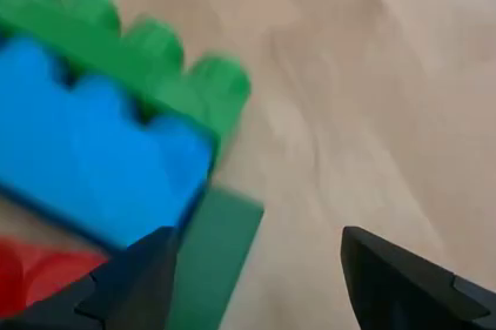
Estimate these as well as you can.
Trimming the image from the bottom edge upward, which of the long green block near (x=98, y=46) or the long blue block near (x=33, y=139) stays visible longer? The long green block.
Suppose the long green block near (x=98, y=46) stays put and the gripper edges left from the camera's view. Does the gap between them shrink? Yes.
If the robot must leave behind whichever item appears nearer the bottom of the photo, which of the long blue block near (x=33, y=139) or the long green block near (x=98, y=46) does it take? The long green block.
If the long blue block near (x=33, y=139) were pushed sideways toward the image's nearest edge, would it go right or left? Left.
